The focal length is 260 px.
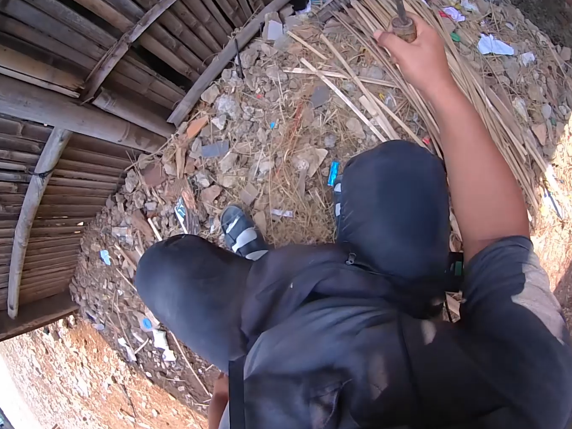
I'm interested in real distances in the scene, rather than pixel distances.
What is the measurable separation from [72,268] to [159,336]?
1.628 feet

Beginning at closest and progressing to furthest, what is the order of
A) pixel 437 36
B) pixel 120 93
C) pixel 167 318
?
pixel 437 36 < pixel 167 318 < pixel 120 93

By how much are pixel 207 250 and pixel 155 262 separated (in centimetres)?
9.7

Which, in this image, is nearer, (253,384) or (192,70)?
(253,384)

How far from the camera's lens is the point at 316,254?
0.366 m

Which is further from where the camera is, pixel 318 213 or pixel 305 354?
pixel 318 213

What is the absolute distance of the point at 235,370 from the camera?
259mm

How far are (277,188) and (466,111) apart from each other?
538 mm

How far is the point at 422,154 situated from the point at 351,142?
0.423m

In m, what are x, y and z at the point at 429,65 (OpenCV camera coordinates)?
(0.173, -0.180, 0.242)

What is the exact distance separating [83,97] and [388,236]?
2.292 feet

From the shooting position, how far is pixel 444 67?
0.239 m

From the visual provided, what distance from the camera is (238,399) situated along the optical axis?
225 millimetres

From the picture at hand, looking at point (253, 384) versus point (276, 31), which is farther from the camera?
point (276, 31)

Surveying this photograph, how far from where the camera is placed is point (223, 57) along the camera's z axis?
26.80 inches

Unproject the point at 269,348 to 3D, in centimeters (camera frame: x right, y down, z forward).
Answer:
(-2.4, 19.0, 33.3)

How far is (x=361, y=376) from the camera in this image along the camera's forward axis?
20.5cm

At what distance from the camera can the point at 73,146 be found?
557mm

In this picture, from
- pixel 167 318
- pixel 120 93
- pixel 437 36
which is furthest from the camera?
pixel 120 93

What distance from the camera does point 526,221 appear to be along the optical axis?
23.1 centimetres

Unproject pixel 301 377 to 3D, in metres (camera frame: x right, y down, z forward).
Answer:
(0.015, 0.184, 0.250)

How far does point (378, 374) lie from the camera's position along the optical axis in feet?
0.655

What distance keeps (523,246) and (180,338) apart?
0.534 metres
